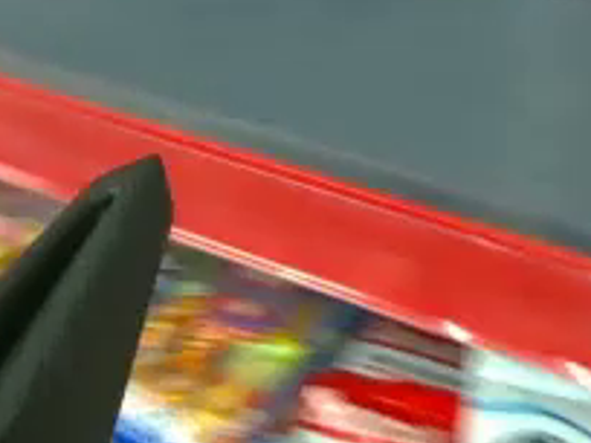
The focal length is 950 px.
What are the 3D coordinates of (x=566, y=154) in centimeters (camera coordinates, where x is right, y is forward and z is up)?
(9.1, 31.0, 2.2)

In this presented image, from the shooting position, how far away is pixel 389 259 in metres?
0.308

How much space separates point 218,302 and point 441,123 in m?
0.511

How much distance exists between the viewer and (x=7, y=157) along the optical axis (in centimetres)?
39.5

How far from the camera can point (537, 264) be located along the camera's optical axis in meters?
0.279

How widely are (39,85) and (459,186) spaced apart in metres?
0.170

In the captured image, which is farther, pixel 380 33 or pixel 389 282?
pixel 380 33

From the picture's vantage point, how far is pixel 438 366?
2.446 ft

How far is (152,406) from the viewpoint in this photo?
2.453 ft

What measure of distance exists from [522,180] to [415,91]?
64mm

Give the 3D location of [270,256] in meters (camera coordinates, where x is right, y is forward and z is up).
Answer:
(-0.007, 0.335, -0.012)

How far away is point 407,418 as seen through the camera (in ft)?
2.243

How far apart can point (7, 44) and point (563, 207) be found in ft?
0.762

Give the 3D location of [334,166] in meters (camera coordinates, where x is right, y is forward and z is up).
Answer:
(0.014, 0.320, 0.018)

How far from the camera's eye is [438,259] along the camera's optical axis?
297 millimetres

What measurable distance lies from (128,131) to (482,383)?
414mm

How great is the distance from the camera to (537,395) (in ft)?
2.186

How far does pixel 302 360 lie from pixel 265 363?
0.029 metres

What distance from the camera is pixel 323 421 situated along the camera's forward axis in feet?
2.294
